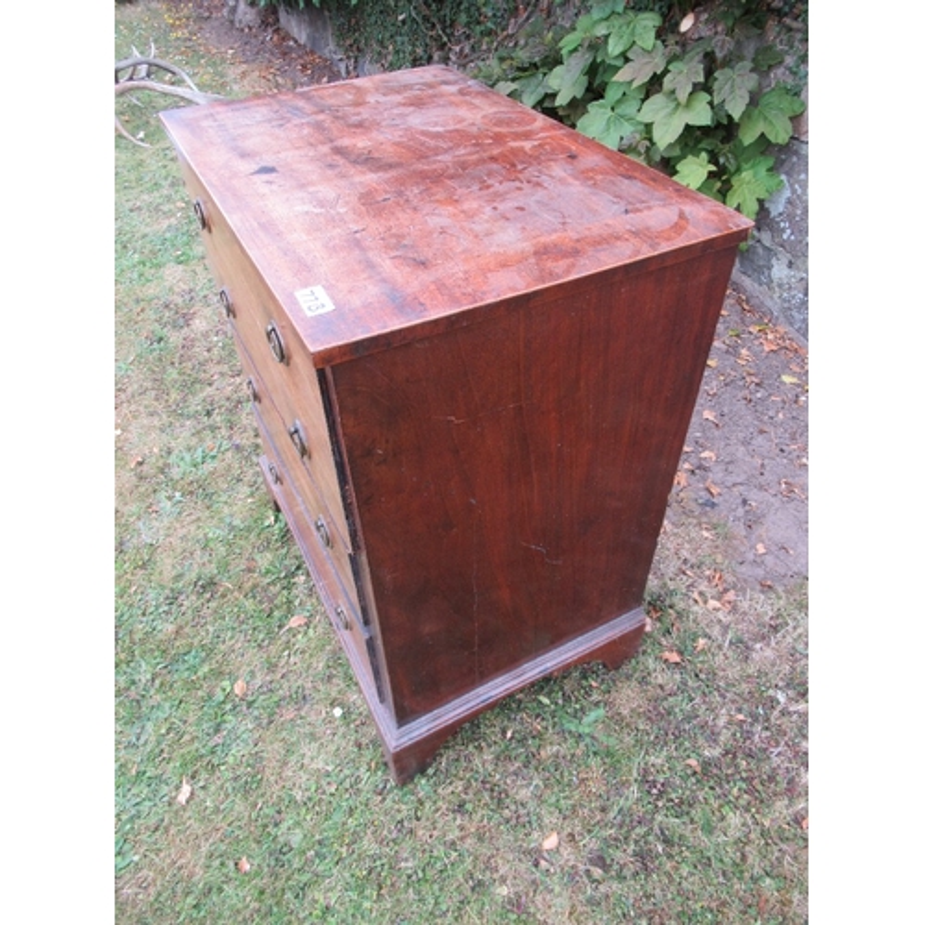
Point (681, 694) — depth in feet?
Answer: It's roughly 5.3 feet from the lens.
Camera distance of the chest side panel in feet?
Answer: It's 3.8 feet away.
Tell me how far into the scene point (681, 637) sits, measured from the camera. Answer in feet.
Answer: Depth: 5.6 feet.
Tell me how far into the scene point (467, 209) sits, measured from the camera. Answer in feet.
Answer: 3.6 feet.
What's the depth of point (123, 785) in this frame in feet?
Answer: Roughly 5.0 feet.
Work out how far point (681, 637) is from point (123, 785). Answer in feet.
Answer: I get 3.3 feet.
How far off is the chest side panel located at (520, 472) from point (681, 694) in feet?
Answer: It's about 2.2 feet.
